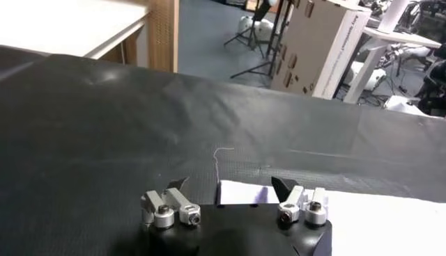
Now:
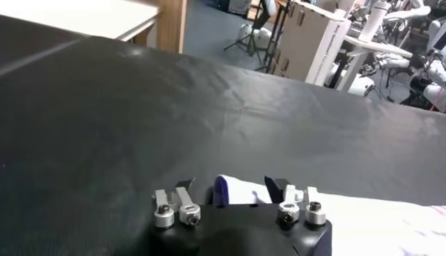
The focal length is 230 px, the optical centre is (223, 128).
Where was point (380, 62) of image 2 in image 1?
[396, 52]
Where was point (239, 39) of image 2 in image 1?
[239, 32]
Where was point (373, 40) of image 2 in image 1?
[394, 30]
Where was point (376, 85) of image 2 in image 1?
[388, 76]
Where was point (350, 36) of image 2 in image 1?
[368, 27]
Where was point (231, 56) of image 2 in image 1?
[231, 51]
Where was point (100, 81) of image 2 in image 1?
[48, 134]
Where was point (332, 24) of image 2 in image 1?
[350, 15]
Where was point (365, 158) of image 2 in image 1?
out of view
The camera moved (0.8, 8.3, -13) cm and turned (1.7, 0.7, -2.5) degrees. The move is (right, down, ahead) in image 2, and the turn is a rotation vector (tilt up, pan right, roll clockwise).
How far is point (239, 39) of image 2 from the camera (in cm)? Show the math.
Same point in image 1: (239, 32)
Lens distortion: small
With the camera's turn undone = (239, 32) rotated by (-1.7, -0.7, 2.5) degrees = (240, 41)
Disparity in y = 41 - 39 = 2 px, too small to triangulate
Estimated depth ~ 369.2 cm
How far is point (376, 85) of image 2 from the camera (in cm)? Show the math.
Same point in image 1: (388, 76)
Lens distortion: small
With the camera's turn undone = (388, 76) rotated by (-1.7, -0.7, 2.5) degrees = (385, 91)
Disparity in x = 385 - 376 = 9 px, too small to triangulate
Estimated depth ~ 322.9 cm
